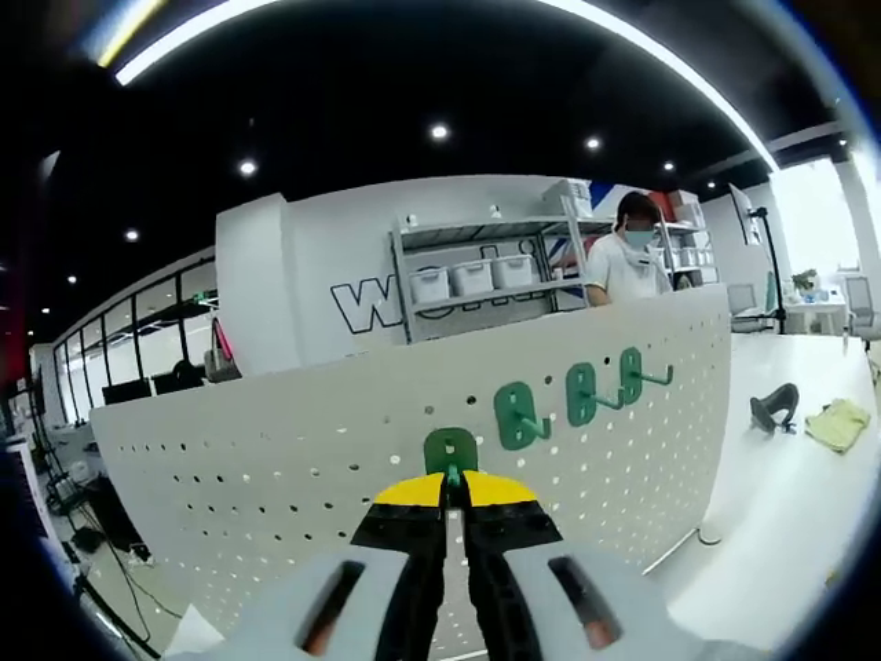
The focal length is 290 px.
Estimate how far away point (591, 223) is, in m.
2.403
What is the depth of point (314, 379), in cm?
14.9
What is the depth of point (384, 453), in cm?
15.8
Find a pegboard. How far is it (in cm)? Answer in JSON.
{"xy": [276, 467], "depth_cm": 14.4}
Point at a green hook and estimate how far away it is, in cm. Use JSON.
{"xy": [449, 452], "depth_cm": 12.5}
